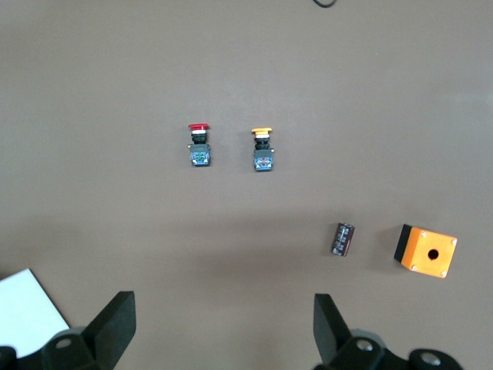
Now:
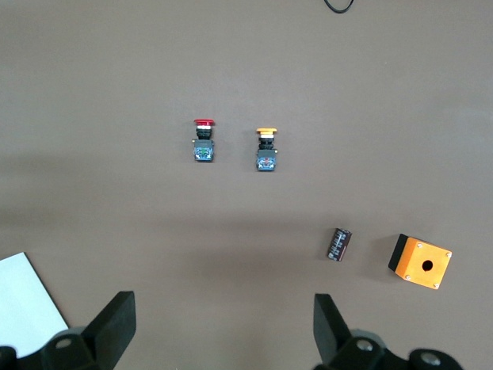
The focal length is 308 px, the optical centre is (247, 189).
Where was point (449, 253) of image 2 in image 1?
[455, 240]
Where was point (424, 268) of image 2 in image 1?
[430, 258]
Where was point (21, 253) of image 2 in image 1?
[26, 270]
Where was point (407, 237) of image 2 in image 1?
[410, 227]
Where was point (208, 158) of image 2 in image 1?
[205, 162]
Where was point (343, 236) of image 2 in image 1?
[346, 230]
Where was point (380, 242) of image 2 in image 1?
[383, 234]
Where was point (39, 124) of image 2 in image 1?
[35, 141]
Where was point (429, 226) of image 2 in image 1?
[432, 214]
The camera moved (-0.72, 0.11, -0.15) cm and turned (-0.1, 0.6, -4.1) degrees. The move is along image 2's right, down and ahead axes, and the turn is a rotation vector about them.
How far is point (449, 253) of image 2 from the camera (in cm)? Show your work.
Match in image 1: (455, 240)
Lens distortion: small
With the camera's turn undone = (455, 240) rotated by (0.1, -0.6, 4.1) degrees = (446, 254)
Parallax in x = 446 - 449 = -3 px, too small to triangulate
Depth by eye ≈ 57.2 cm
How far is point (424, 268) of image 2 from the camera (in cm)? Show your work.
Match in image 1: (430, 258)
Lens distortion: small
With the camera's turn undone = (430, 258) rotated by (0.1, -0.6, 4.1) degrees = (420, 270)
Parallax in x = 420 - 424 = -4 px, too small to triangulate
Depth by eye ≈ 57.8 cm
